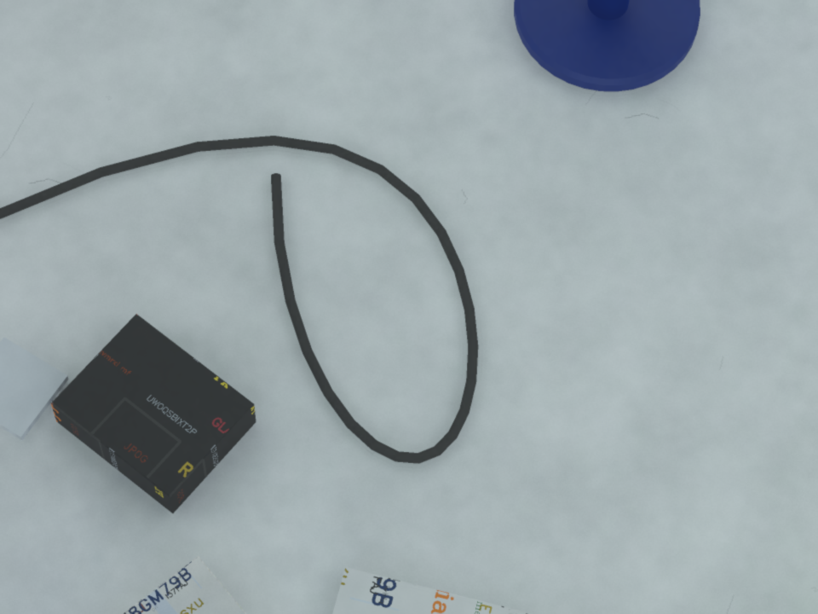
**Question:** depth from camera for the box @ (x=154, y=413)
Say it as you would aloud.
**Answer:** four feet

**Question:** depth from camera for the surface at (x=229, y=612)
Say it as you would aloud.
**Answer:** four feet

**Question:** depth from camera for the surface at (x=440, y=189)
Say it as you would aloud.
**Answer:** five feet

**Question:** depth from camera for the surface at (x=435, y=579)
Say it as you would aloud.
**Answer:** four feet

